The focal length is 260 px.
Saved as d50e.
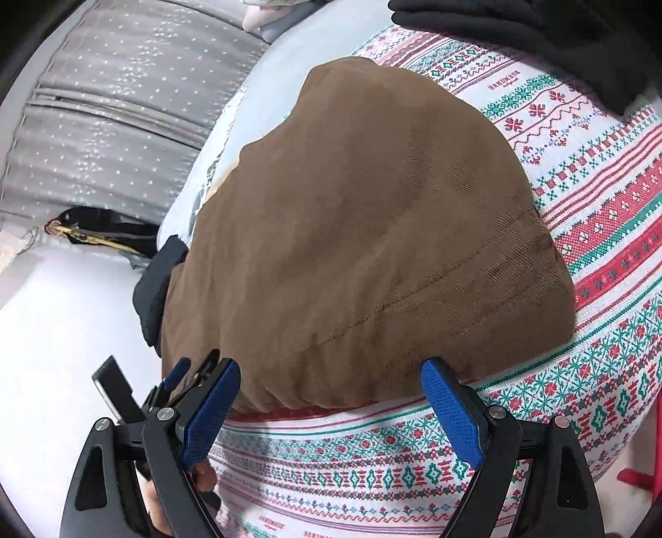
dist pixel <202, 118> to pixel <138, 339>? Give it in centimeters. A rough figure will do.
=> around 194 cm
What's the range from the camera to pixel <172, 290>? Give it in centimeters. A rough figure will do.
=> around 50 cm
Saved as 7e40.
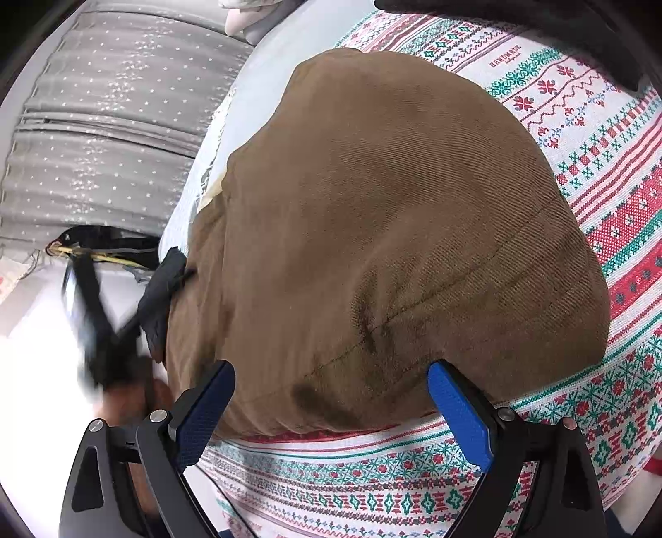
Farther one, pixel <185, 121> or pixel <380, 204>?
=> pixel <185, 121>
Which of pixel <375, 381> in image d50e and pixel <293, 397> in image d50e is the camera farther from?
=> pixel <293, 397> in image d50e
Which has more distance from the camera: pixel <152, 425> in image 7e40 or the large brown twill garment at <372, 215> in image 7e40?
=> the large brown twill garment at <372, 215> in image 7e40
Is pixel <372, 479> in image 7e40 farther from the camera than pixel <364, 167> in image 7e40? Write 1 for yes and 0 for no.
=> 1
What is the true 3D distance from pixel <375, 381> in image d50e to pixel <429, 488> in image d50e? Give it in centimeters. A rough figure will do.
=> around 10 cm
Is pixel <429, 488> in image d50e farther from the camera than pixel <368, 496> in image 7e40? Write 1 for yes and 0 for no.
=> 0
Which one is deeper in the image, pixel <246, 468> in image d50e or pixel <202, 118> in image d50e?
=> pixel <202, 118> in image d50e
